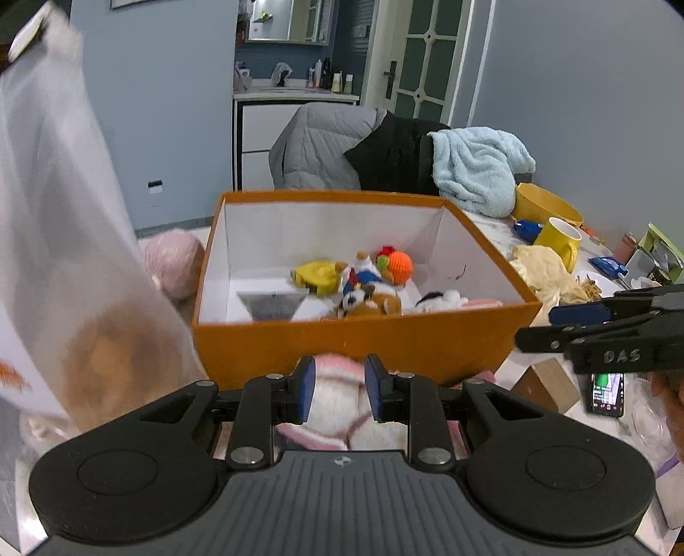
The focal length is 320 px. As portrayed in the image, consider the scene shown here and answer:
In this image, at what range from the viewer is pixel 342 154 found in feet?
2.847

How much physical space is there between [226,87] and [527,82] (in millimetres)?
1414

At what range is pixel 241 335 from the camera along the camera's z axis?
0.198 metres

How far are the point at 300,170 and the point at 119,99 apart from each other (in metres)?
1.190

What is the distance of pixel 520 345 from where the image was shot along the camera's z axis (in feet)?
0.635

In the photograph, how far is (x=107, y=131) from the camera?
1171 mm

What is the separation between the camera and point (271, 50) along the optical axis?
1725 mm

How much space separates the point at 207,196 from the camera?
1721 mm

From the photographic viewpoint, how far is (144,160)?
1.393 m

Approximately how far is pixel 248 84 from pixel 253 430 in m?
2.125

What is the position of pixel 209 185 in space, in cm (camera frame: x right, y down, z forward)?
(-77.8, -59.3, 168.5)

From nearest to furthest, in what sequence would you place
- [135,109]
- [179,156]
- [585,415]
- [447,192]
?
[585,415] → [447,192] → [135,109] → [179,156]

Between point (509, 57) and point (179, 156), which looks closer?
point (509, 57)

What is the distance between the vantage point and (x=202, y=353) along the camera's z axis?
202 millimetres

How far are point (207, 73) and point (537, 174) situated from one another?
157.6cm

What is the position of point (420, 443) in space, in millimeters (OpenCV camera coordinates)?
(17, 35, 65)

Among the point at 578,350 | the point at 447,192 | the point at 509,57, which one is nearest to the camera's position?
the point at 578,350

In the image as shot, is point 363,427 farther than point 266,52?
No

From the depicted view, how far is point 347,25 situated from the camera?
1.654 metres

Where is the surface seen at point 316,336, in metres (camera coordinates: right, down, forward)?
(-0.018, 0.033, 0.212)

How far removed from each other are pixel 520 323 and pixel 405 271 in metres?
0.179

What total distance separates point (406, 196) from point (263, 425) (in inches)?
14.60

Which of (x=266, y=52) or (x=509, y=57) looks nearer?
(x=509, y=57)
